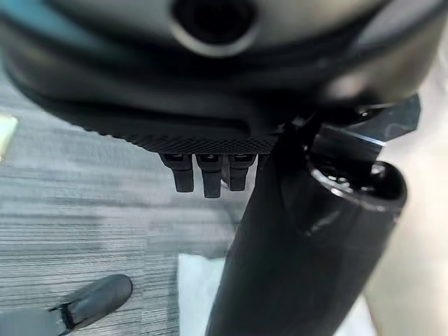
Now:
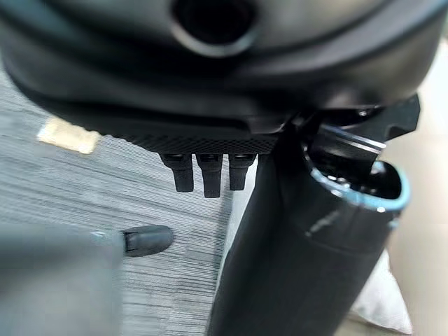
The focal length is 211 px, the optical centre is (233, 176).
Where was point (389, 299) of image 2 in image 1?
hidden
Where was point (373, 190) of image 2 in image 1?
on the gripper
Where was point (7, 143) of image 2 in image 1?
out of view
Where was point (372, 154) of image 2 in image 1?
on the gripper
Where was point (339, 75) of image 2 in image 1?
on the gripper
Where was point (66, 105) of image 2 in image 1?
on the gripper
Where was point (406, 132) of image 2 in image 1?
on the gripper
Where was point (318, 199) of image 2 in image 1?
on the gripper
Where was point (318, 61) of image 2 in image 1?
moved
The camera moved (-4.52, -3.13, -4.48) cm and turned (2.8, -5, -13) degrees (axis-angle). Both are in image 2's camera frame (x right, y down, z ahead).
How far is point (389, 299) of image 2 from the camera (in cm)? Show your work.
Match in image 1: hidden, so can't triangulate
Depth ~ 39.1 cm
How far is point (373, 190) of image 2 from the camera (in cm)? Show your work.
Match in image 1: it moves with the camera, so can't triangulate
Depth ~ 7.0 cm
